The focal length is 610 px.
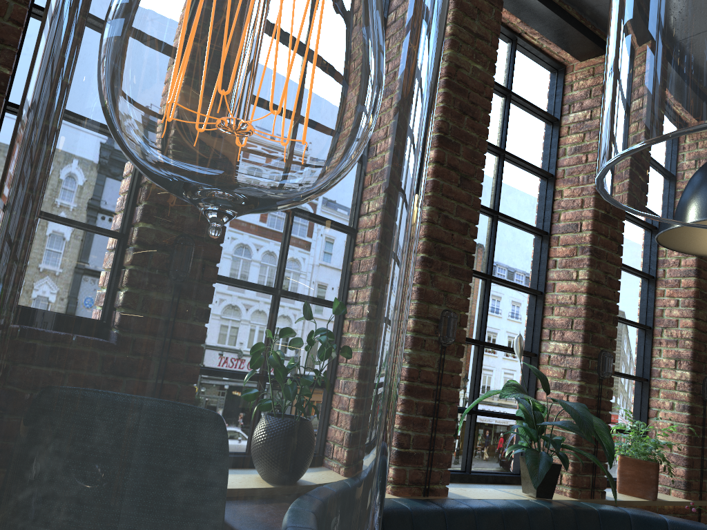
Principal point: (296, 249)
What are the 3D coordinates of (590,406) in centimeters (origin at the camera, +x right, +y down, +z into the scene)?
(151, 80, 312)

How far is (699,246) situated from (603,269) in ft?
3.58

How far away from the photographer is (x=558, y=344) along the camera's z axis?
3231 mm

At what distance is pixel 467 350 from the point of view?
3.05 m

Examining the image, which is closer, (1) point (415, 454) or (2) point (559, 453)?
(1) point (415, 454)

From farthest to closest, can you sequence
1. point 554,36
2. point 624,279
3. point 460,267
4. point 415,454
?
point 624,279 > point 554,36 > point 460,267 > point 415,454

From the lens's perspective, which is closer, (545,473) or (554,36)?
(545,473)

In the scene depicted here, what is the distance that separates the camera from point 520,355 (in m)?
2.92

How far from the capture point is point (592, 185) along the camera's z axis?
10.8 feet

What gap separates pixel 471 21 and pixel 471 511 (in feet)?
6.84

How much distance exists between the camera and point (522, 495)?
9.32ft

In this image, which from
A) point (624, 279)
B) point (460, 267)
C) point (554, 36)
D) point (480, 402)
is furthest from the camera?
point (624, 279)

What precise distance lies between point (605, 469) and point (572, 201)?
1429mm

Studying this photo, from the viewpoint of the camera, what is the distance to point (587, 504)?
288 cm

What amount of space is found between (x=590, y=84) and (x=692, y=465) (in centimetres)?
238

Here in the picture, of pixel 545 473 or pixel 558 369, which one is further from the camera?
pixel 558 369

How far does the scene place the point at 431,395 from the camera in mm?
2475

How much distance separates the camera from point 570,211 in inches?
132

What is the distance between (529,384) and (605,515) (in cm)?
72

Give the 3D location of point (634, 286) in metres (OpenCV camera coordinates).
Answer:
(2.22, 0.25, 4.00)

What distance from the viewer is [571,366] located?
3147 millimetres

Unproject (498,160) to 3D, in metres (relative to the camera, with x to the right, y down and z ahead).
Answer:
(1.09, -0.48, 3.27)

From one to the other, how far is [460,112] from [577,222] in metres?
1.12
